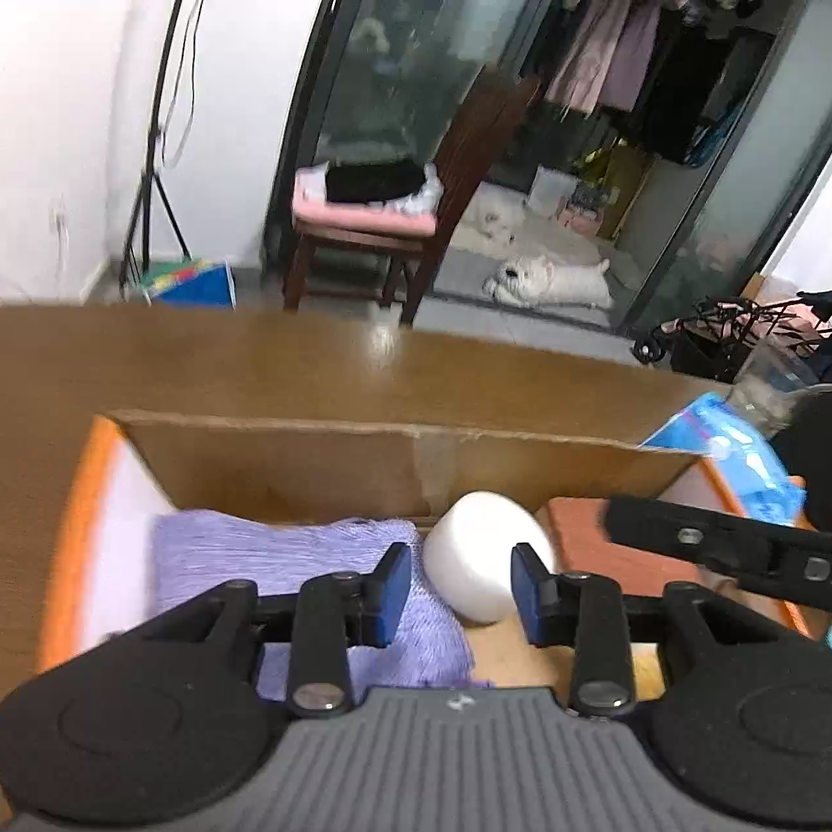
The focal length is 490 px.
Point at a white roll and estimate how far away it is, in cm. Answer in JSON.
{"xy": [466, 554], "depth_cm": 21.3}
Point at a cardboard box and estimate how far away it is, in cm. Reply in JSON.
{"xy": [144, 466], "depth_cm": 17.1}
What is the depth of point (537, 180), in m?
3.079
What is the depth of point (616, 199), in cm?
314.7
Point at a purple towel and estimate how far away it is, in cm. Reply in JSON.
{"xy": [199, 551], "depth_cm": 16.5}
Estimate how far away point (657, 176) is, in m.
2.816
